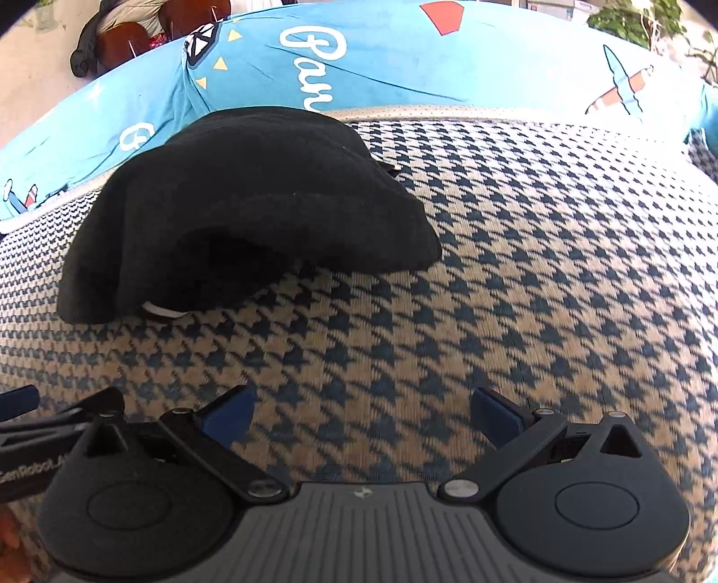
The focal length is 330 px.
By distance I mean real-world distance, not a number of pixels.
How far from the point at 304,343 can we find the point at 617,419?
15.9 cm

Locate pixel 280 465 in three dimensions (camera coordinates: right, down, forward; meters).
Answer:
(-0.039, 0.073, 0.144)

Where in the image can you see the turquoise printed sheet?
[404,58]

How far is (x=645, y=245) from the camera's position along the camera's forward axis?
207 mm

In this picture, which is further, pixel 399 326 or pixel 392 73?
pixel 392 73

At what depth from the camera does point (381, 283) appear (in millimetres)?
211

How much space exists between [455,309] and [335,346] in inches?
2.90

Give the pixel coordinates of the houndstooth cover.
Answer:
[538,246]

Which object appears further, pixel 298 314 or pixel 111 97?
pixel 111 97

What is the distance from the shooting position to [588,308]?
0.598 ft

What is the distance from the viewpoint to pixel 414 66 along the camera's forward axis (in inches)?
13.49

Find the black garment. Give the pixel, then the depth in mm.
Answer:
[251, 211], 127 mm

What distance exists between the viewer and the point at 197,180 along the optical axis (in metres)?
0.126

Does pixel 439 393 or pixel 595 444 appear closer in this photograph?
pixel 595 444

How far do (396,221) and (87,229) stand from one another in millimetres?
179

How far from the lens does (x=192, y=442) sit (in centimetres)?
6.9

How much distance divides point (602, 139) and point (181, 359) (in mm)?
543

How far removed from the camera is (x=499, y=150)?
0.988ft

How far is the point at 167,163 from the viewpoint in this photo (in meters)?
0.128

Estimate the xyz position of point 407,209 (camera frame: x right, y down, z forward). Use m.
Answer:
(0.024, -0.054, 0.168)
